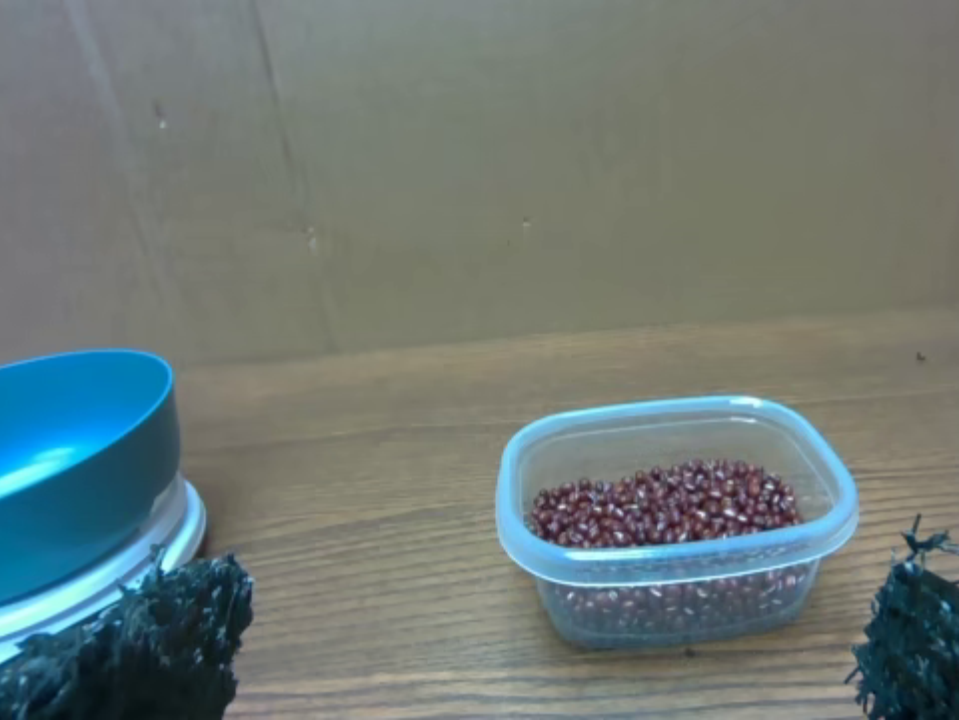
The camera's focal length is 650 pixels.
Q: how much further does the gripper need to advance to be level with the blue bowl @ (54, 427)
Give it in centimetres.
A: 26.4 cm
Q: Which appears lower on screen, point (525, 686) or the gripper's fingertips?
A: Point (525, 686)
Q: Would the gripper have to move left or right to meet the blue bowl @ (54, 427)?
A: Left
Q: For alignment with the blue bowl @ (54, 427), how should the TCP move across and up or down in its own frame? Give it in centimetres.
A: Left by 31.3 cm, then down by 13.0 cm
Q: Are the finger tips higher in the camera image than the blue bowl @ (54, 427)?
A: No
